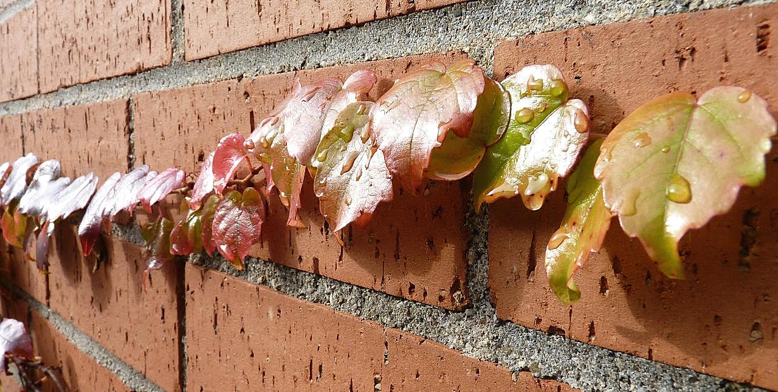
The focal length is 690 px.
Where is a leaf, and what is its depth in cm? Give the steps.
Position in the image: (578, 227)
Edges: (559, 299), (598, 140)
Size in pixels = sqrt((598 - 559)^2 + (299 - 140)^2) = 164 px
True size ≈ 4.1 cm
Distance from the camera = focal length * true size / size in pixels = 690 * 4.1 / 164 = 17.2 cm
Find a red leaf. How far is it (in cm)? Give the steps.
Position in the image: (96, 214)
Edges: (81, 252), (117, 171)
Size in pixels = sqrt((117 - 81)^2 + (252 - 171)^2) = 89 px
True size ≈ 4.1 cm
Distance from the camera = focal length * true size / size in pixels = 690 * 4.1 / 89 = 31.8 cm
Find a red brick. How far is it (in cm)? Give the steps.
Position in the image: (371, 252)
Edges: (142, 94), (464, 278)
Size in pixels = sqrt((464 - 142)^2 + (278 - 94)^2) = 371 px
True size ≈ 13.5 cm
Distance from the camera = focal length * true size / size in pixels = 690 * 13.5 / 371 = 25.1 cm
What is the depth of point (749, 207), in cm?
16.5
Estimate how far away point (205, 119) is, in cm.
29.9
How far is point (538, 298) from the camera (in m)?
0.20
